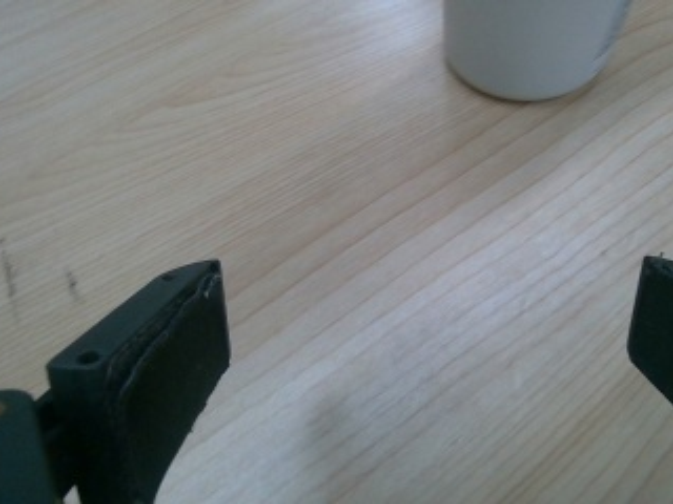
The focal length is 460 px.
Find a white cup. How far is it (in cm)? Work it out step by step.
Position in the image: (526, 47)
Edges: (446, 50), (608, 50)
Size in the image = 608 - 446 = 162 px
Physical size ≈ 6.3 cm
Depth = focal length · physical size / size in the image = 460 · 6.3 / 162 = 17.9 cm
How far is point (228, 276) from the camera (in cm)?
16.5
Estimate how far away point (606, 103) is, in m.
0.185
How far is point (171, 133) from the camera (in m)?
0.199
